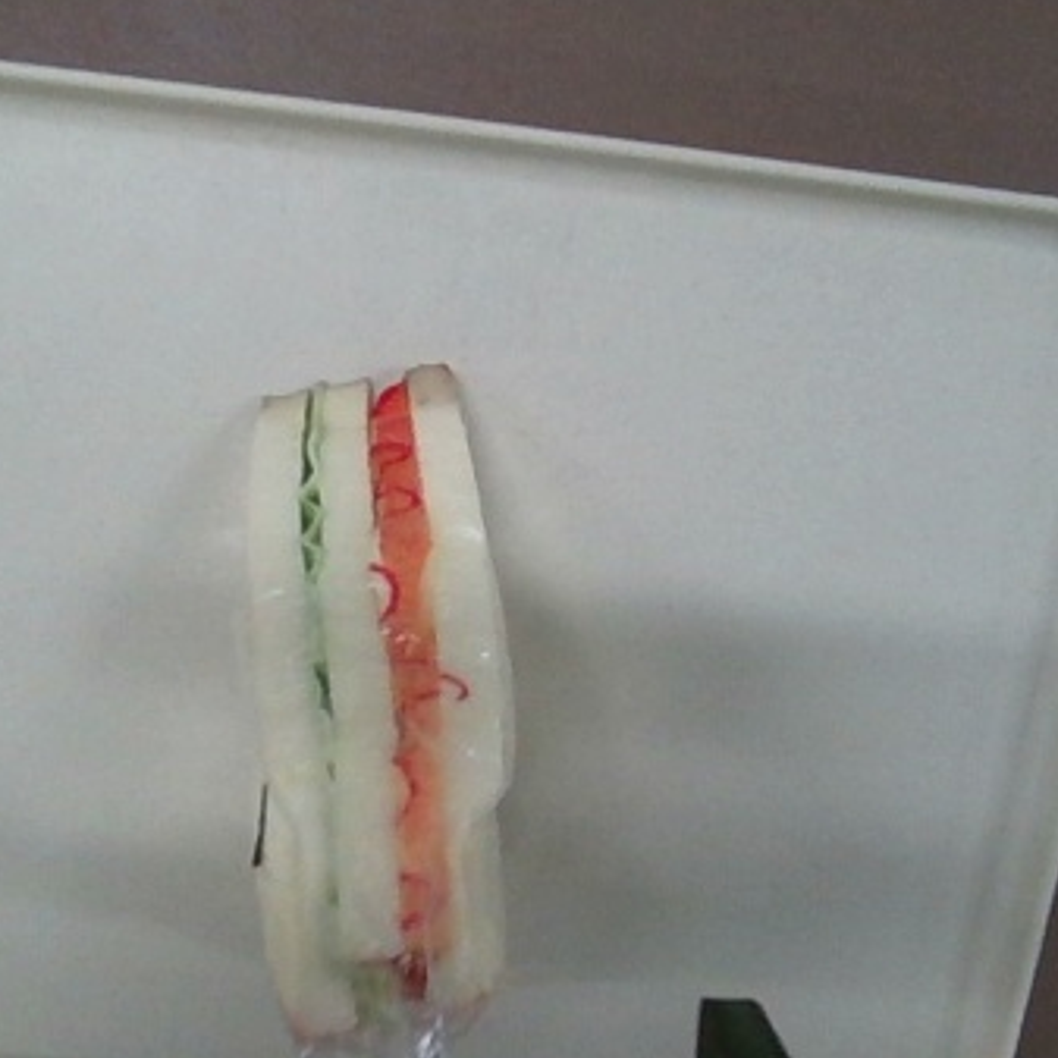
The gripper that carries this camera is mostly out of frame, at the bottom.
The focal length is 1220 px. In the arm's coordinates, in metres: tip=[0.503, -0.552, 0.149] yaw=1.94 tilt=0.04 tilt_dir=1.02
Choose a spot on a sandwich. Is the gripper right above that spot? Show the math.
Sandwich: pixel (375, 698)
Where the gripper would land: (365, 820)
Offset right in the picture ≈ 0.003 m
Offset up in the picture ≈ 0.024 m
Picture right, in the arm's axes = (cos(yaw), sin(yaw)) = (cos(1.94), sin(1.94)) = (-0.361, 0.933)
Picture up, in the arm's axes = (-sin(yaw), cos(yaw)) = (-0.933, -0.361)
Move = offset right · picture right + offset up · picture up = 0.003 · (-0.361, 0.933) + 0.024 · (-0.933, -0.361) = (-0.023, -0.006) m
New position = tip + move = (0.503, -0.552) + (-0.023, -0.006) = (0.480, -0.558) m
Length of the move = √((-0.023)² + (-0.006)²) = 0.024 m
Lined up (within 0.02 m)? 0.024 ≥ 0.02, so no
